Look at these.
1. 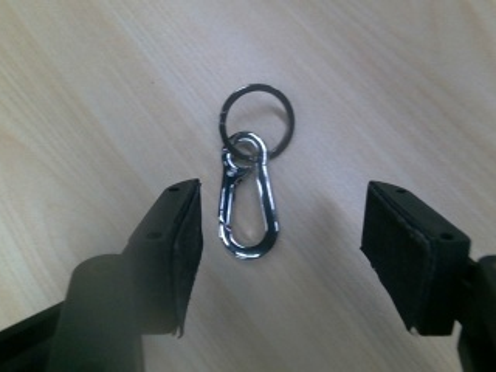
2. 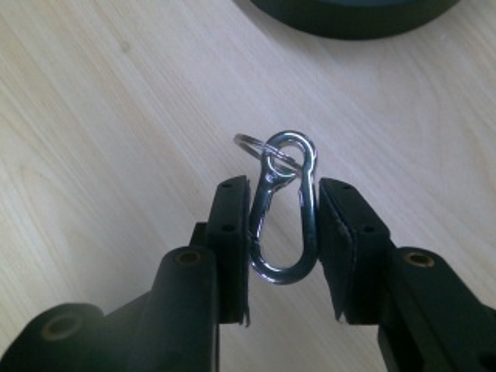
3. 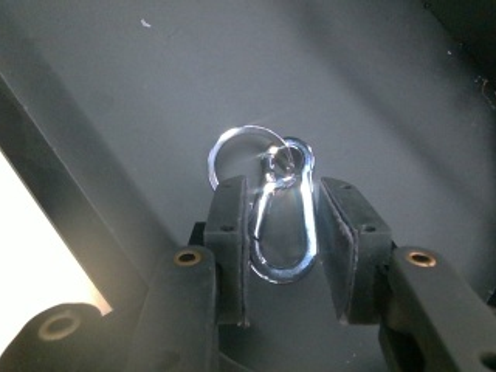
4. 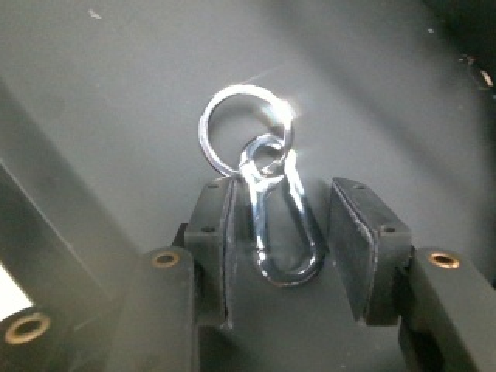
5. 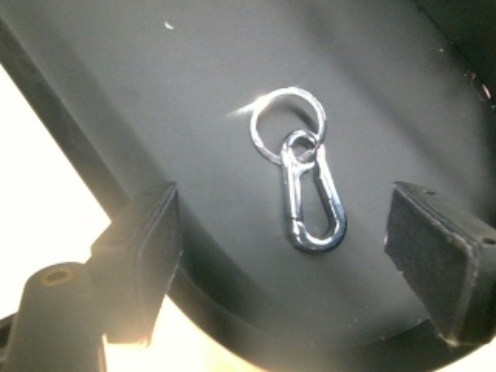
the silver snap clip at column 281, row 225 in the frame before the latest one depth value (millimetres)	113
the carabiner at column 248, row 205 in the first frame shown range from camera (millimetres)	137
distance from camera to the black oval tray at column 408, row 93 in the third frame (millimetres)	128
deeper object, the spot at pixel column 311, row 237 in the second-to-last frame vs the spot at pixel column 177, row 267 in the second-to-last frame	spot at pixel column 311, row 237 in the second-to-last frame
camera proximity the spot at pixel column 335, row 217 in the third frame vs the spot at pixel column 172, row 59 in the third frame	spot at pixel column 335, row 217 in the third frame
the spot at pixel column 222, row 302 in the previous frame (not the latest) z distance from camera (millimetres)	73
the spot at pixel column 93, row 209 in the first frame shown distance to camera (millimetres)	140
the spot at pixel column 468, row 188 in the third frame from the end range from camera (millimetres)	124
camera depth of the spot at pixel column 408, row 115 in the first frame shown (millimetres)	137
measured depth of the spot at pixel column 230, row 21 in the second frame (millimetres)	174
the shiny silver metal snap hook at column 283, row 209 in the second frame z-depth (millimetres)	167
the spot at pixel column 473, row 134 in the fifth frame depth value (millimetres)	140
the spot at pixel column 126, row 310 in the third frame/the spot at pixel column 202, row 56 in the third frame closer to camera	spot at pixel column 126, row 310 in the third frame
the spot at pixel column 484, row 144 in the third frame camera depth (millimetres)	126
